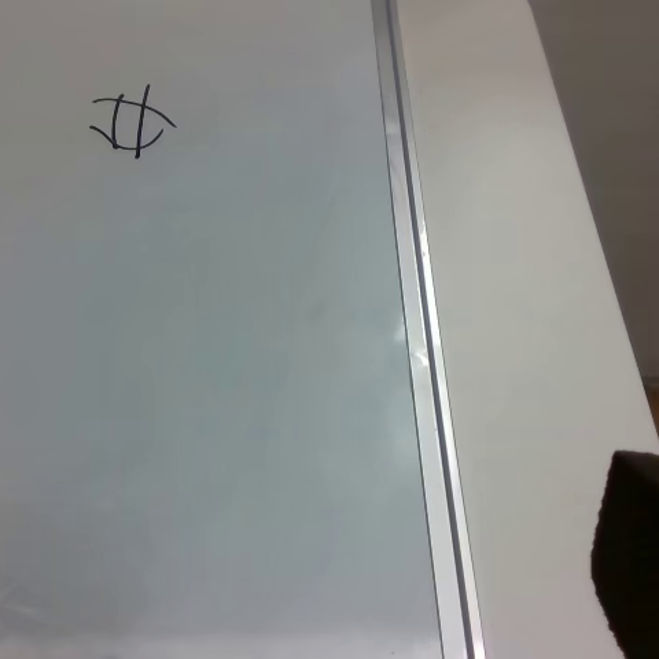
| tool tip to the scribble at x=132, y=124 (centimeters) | 44.4 |
